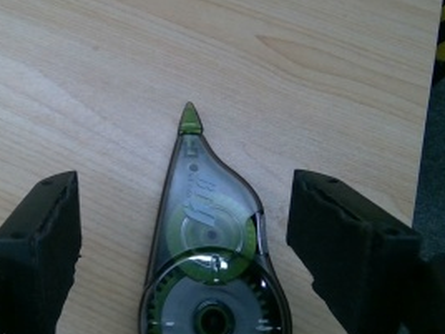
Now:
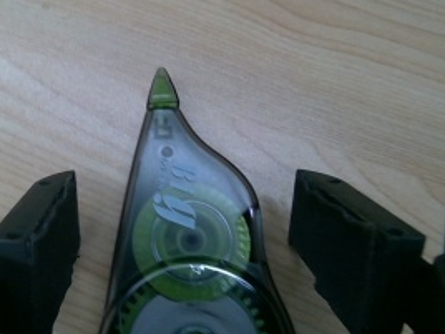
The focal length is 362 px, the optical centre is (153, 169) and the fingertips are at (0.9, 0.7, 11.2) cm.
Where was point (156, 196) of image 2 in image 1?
[185, 201]
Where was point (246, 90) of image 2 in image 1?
[254, 121]
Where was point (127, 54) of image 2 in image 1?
[160, 89]
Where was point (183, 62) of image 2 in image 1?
[205, 97]
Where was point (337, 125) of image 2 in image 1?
[327, 152]
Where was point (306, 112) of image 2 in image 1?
[302, 140]
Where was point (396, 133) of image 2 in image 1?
[372, 160]
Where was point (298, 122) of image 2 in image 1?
[295, 148]
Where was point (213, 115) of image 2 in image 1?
[228, 140]
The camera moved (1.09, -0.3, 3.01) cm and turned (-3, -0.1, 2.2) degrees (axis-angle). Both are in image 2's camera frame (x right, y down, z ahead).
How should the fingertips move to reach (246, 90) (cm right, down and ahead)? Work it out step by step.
Same point in image 1: (254, 121)
Lens distortion: small
With the camera's turn undone = (254, 121) rotated by (3, 0.1, -2.2) degrees = (253, 98)
Shift in y = 98 - 90 = 8 px, too small to triangulate
Depth by eye ~ 12.2 cm
Right of the camera = (x - centre x) * depth / focal length = (246 - 153) * 12.2 / 362 = 3.1 cm
Down from the camera = (y - centre y) * depth / focal length = (90 - 169) * 12.2 / 362 = -2.7 cm
From the fingertips = (right, down, depth) - fingertips = (3.1, -2.7, 12.2) - (0.9, 0.7, 11.2) = (2.2, -3.4, 1.0) cm
Between the fingers? no
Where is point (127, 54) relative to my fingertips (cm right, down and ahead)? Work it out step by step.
Same point in image 1: (160, 89)
Lens distortion: small
With the camera's turn undone = (160, 89) rotated by (3, 0.1, -2.2) degrees = (157, 69)
Shift in x = 157 - 127 = 30 px
Pixels from centre = 157 - 153 = 4 px
Depth = (focal length * move right - pixels from centre * move ahead) / shift = (362 * 1.09 - 4 * 3.01) / 30 = (394.58 - 12.04) / 30 = 382.54 / 30 = 12.8 cm
Right of the camera = (x - centre x) * depth / focal length = (127 - 153) * 12.8 / 362 = -0.9 cm
Down from the camera = (y - centre y) * depth / focal length = (54 - 169) * 12.8 / 362 = -4.1 cm
From the fingertips = (right, down, depth) - fingertips = (-0.9, -4.1, 12.8) - (0.9, 0.7, 11.2) = (-1.8, -4.8, 1.6) cm
Between the fingers? no
